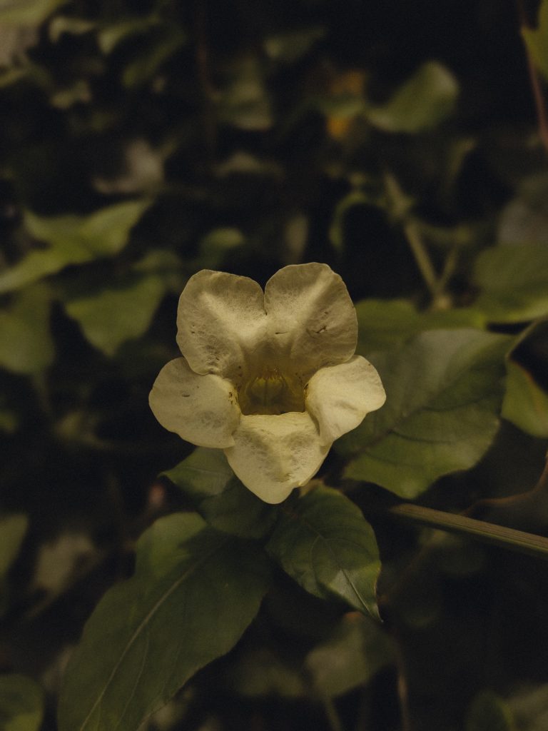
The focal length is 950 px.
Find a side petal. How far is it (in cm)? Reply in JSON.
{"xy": [310, 316], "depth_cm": 14.7}
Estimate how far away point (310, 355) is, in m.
0.150
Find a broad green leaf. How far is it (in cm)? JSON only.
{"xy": [430, 411], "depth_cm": 16.1}
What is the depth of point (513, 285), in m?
0.203
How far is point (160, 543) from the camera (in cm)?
16.2
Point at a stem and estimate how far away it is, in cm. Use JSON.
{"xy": [411, 232], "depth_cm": 23.0}
